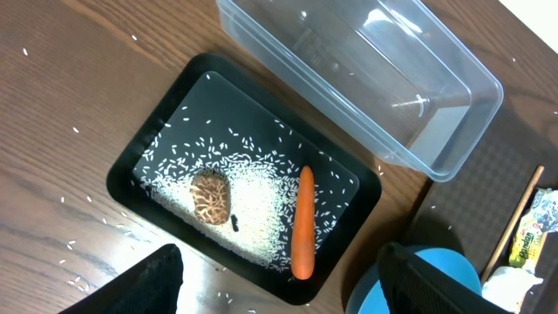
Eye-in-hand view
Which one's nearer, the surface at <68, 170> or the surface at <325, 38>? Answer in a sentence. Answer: That's the surface at <68, 170>.
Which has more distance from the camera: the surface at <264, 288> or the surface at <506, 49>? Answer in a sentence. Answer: The farther one is the surface at <506, 49>.
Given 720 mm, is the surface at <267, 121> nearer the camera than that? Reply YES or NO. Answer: YES
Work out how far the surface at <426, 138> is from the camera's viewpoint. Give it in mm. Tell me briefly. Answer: 369 mm, roughly.
